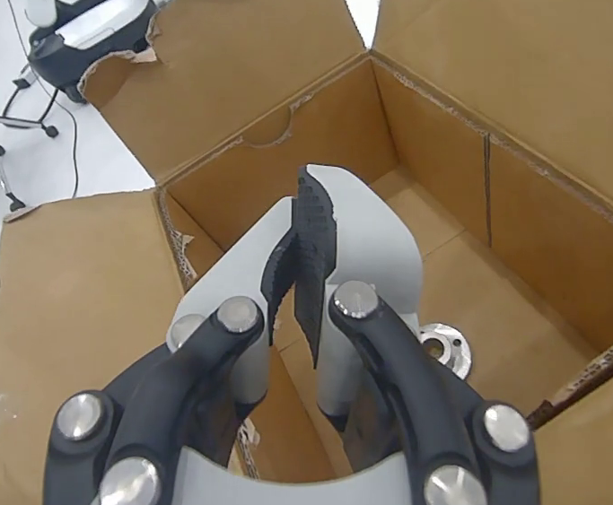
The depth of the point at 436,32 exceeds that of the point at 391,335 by 206 millimetres.
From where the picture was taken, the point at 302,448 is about 324 millimetres away.
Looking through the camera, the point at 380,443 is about 81 millimetres away.
